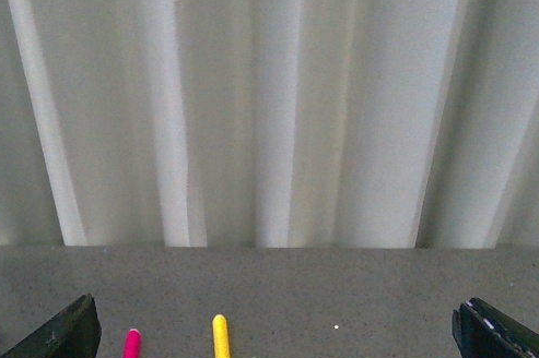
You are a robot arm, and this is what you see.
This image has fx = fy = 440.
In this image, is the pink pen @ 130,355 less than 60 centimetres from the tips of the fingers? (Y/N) Y.
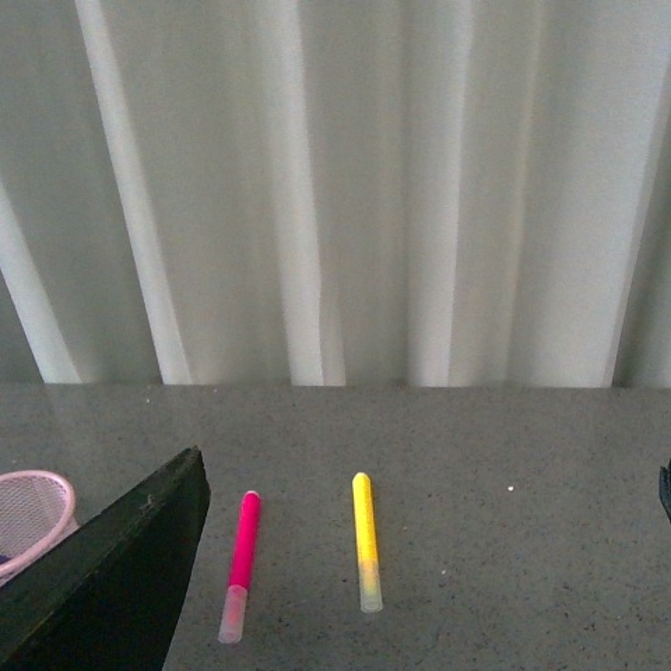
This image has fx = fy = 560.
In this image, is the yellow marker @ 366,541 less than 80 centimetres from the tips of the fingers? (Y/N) Y.
